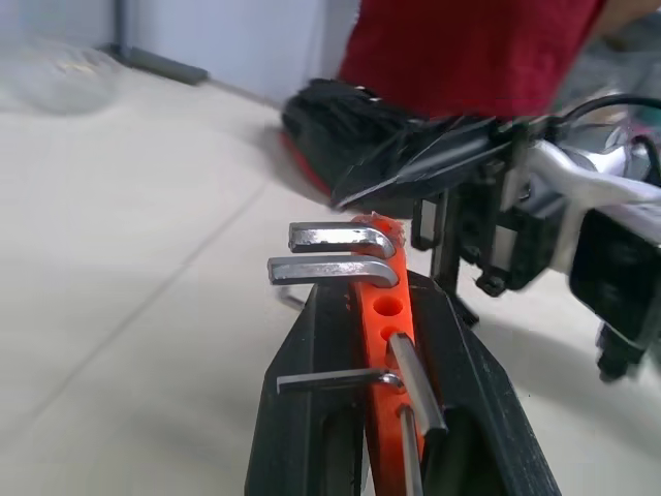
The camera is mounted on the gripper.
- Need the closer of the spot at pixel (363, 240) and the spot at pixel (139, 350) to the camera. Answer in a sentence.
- Looking at the spot at pixel (363, 240) and the spot at pixel (139, 350), the camera sits closer to the spot at pixel (363, 240).
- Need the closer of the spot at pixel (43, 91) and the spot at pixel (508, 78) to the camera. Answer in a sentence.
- Looking at the spot at pixel (43, 91) and the spot at pixel (508, 78), the camera sits closer to the spot at pixel (43, 91).
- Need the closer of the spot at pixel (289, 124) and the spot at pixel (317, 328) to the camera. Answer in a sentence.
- Looking at the spot at pixel (289, 124) and the spot at pixel (317, 328), the camera sits closer to the spot at pixel (317, 328).
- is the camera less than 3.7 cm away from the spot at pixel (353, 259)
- No
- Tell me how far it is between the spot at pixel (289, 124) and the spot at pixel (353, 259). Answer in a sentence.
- The real-world distance between the spot at pixel (289, 124) and the spot at pixel (353, 259) is approximately 42.4 cm.
